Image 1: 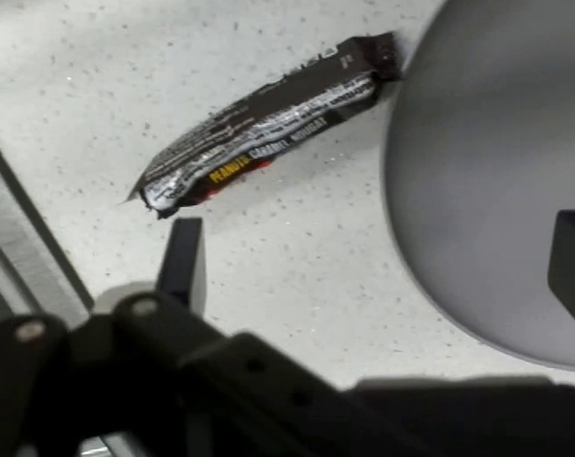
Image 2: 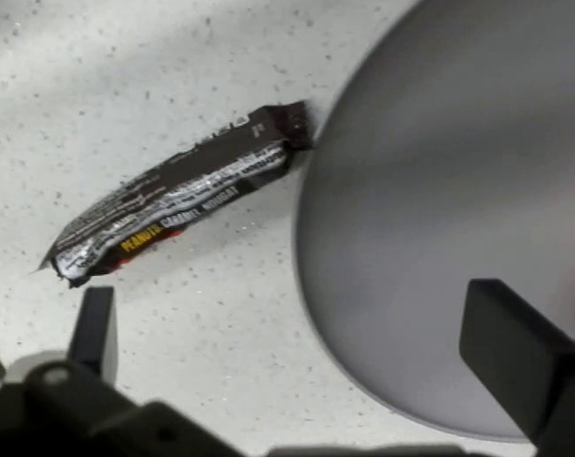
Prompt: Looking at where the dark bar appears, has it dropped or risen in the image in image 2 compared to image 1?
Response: Dropped

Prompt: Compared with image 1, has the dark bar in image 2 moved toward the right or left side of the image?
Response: Left

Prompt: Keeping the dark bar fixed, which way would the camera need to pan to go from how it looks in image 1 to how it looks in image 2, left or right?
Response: Right

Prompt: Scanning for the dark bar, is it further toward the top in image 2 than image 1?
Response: No

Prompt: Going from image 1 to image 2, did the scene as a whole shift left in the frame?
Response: Yes

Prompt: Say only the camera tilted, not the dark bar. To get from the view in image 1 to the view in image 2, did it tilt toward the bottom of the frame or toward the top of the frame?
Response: Toward the top of the frame

